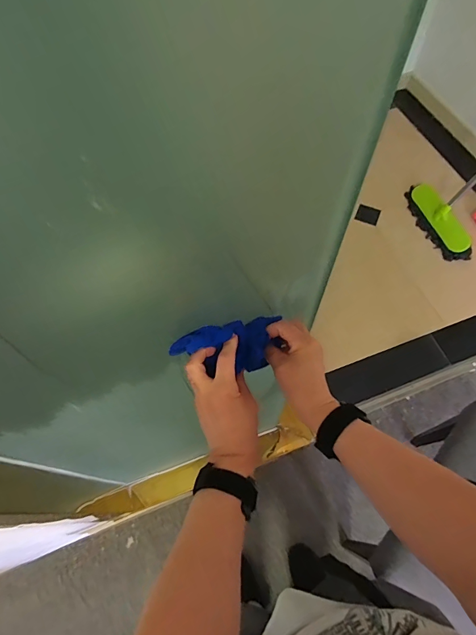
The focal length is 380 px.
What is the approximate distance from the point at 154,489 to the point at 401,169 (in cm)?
168.1

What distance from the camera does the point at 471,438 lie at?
2.926 feet

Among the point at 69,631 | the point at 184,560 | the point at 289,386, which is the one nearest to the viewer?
the point at 184,560

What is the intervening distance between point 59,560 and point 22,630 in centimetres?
19.1

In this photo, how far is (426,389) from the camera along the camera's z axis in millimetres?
1327

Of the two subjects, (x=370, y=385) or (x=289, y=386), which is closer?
(x=289, y=386)

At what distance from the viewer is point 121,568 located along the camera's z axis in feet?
3.792

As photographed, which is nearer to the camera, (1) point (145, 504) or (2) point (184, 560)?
(2) point (184, 560)

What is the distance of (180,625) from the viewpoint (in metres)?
0.282

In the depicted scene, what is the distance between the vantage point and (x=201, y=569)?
0.319 metres

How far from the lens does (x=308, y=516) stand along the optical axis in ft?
3.861

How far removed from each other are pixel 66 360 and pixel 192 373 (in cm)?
43.8

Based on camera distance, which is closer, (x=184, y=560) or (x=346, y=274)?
(x=184, y=560)

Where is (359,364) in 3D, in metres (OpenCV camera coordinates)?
(0.467, 0.181, 1.462)

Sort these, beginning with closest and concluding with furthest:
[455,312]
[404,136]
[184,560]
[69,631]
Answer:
[184,560] < [69,631] < [455,312] < [404,136]

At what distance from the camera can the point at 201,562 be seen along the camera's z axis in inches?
12.77

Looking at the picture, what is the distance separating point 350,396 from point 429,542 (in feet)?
3.854

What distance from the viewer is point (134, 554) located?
1168mm

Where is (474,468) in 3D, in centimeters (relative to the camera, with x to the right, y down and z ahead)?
(55.5, 35.5, 89.1)

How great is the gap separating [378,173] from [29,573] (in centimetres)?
193.3

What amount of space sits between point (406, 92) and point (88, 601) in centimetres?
242.6

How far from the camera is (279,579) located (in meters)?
1.117

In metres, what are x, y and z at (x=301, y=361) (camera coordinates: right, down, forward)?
(0.072, 0.049, 0.425)
